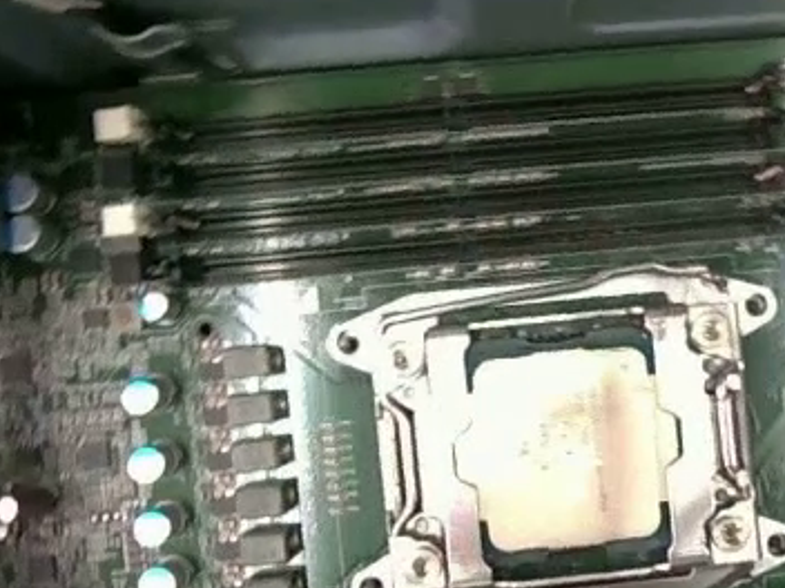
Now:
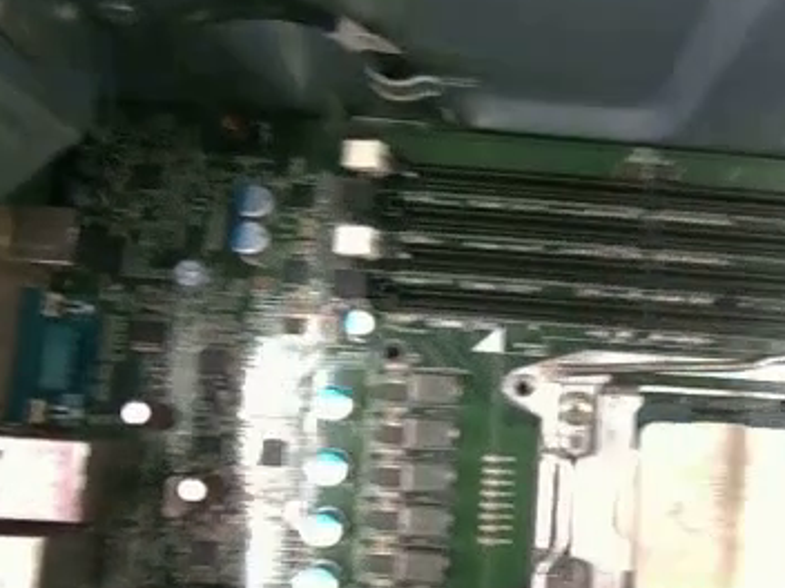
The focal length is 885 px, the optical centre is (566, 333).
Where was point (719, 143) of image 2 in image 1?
[521, 44]
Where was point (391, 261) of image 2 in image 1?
[181, 233]
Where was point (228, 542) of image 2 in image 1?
[68, 553]
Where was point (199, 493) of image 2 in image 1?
[12, 511]
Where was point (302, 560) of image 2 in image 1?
[146, 559]
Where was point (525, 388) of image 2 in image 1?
[349, 345]
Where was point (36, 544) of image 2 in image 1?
out of view
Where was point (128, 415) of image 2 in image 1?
out of view
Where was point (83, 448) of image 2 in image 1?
out of view
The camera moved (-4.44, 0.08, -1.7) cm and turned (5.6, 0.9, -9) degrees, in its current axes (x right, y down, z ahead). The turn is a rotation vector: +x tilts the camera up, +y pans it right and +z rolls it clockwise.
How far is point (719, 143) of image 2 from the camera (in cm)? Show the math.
Same point in image 1: (521, 44)
Lens distortion: small
With the camera's turn undone = (521, 44) rotated by (-5.6, -0.9, 9) degrees = (546, 132)
Disparity in x = 546 - 719 = -173 px
Pixels from centre = 546 - 566 = -20 px
Depth = (focal length × move right - pixels from centre × move ahead) / disparity = (885 × (-4.44) - (-20) × (-1.7)) / (-173) = (-3929.4 - 34) / (-173) = -3963.4 / (-173) = 22.9 cm
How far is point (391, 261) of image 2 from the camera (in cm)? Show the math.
Same point in image 1: (181, 233)
Lens distortion: small
With the camera's turn undone = (181, 233) rotated by (-5.6, -0.9, 9) degrees = (182, 259)
Disparity in x = 182 - 391 = -209 px
Pixels from centre = 182 - 566 = -384 px
Depth = (focal length × move right - pixels from centre × move ahead) / disparity = (885 × (-4.44) - (-384) × (-1.7)) / (-209) = (-3929.4 - 652.8) / (-209) = -4582.2 / (-209) = 21.9 cm
